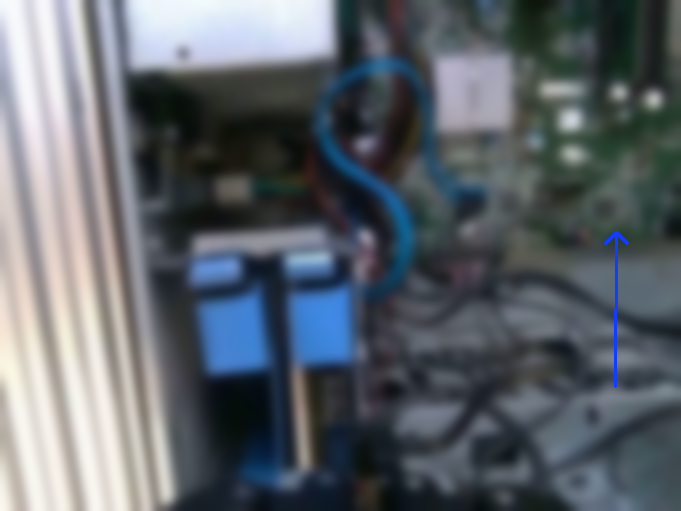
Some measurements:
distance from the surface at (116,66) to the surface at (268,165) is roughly 0.151 m
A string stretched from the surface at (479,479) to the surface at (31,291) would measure 0.286 m.
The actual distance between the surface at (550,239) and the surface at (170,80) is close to 0.242 m.
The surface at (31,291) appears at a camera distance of 0.319 m.
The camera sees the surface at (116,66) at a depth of 0.149 m.
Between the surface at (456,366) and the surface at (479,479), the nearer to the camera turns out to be the surface at (479,479).
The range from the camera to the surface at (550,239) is 0.319 m.
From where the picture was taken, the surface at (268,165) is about 0.298 m away.
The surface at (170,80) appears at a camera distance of 0.166 m.
